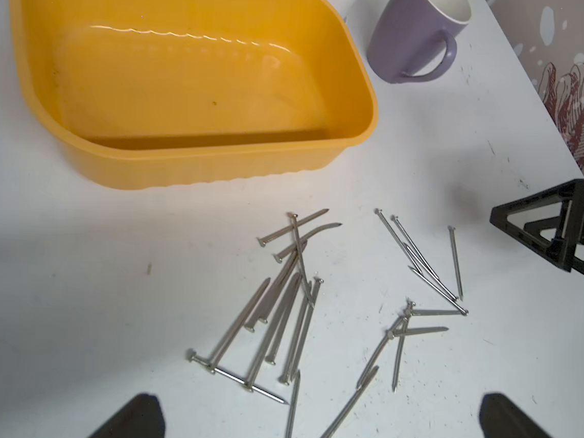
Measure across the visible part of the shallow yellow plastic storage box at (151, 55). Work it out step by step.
Actual span ≈ 24.7 cm
Opposite edges: (17, 70), (349, 35)
Span in the image = √((349 - 17)² + (70 - 35)²) = 334 px
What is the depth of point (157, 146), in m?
0.26
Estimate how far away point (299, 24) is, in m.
0.34
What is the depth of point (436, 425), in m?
0.28
